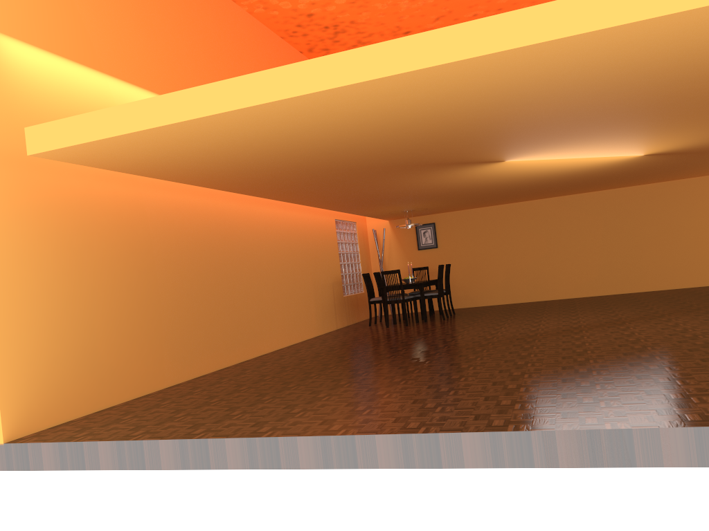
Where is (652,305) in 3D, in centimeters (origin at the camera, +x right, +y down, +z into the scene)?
(371, 50, 764)

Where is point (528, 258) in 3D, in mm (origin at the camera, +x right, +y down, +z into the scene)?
(2963, -112, 10446)

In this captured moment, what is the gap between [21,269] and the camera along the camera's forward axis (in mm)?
4036

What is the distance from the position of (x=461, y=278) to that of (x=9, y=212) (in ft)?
26.2

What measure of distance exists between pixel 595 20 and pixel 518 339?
3.70 m

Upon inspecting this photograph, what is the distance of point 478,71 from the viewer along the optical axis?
9.92 ft

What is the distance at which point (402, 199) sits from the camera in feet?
26.6

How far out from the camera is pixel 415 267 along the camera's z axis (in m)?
11.1

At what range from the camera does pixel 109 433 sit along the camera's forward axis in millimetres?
3723

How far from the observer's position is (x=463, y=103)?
141 inches

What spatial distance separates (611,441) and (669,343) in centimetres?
241

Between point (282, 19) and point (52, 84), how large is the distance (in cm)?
415

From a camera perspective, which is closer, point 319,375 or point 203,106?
point 203,106

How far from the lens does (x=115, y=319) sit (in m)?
4.81

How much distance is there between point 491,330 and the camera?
22.7ft

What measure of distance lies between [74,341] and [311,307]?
433 cm

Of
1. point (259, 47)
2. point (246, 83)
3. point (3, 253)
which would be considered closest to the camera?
point (246, 83)

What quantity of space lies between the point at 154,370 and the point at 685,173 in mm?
7729

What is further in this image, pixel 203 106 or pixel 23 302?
pixel 23 302

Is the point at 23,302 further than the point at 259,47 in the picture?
No

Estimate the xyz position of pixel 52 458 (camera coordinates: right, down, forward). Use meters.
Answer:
(-1.79, 1.15, 3.64)

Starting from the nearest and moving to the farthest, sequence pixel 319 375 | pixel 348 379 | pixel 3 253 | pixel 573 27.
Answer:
pixel 573 27 → pixel 3 253 → pixel 348 379 → pixel 319 375

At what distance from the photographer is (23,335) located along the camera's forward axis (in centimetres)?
399
